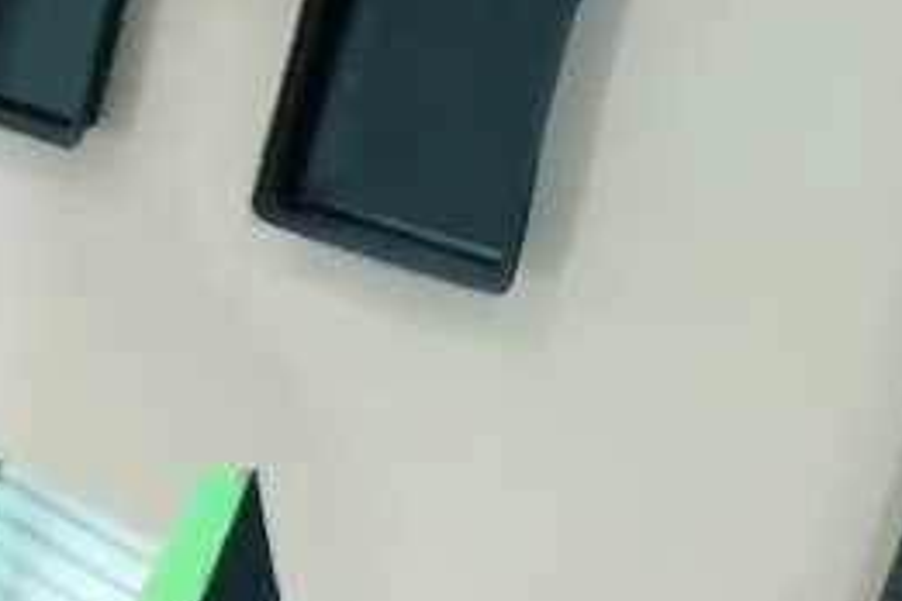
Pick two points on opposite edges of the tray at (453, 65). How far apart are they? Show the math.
True span ≈ 12.5 cm
Edge pixels: (299, 26), (550, 91)
Span in pixels = √((550 − 299)² + (91 − 26)²) = 259 px
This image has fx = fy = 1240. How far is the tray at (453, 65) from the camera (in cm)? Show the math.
Distance = focal length × true span / span in pixels = 1240 × 12.5 / 259 = 59.8 cm
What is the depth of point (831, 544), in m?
0.519
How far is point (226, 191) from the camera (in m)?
0.622
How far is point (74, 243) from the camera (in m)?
0.653
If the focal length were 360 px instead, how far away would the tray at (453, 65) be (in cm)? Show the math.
Distance = focal length × true span / span in pixels = 360 × 12.5 / 259 = 17.4 cm
